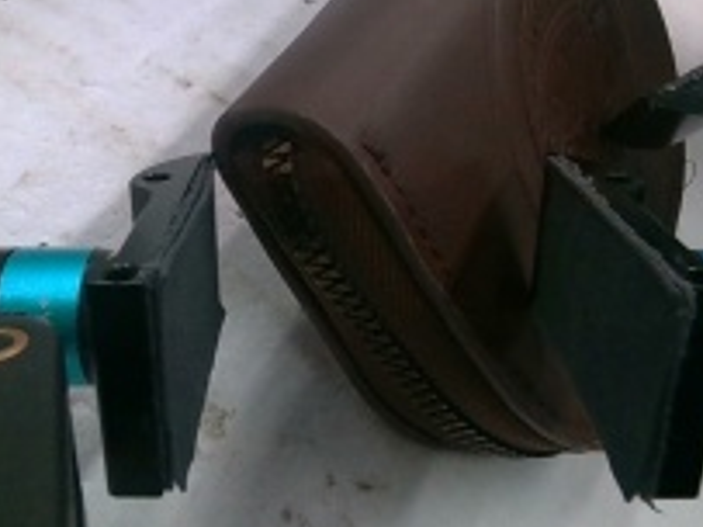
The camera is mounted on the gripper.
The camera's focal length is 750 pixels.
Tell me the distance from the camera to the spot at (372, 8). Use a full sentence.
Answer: In camera coordinates, the spot at (372, 8) has a depth of 9.3 cm.
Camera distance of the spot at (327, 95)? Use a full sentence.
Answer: The distance between the lens and the spot at (327, 95) is 8.2 cm.
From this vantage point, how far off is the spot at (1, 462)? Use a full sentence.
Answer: Measured from the camera, the spot at (1, 462) is 5.3 cm away.
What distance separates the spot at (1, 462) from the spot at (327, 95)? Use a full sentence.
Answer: Measured in 3D, the distance from the spot at (1, 462) to the spot at (327, 95) is 4.9 cm.
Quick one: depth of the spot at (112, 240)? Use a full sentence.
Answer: Looking through the camera, the spot at (112, 240) is about 11.9 cm away.
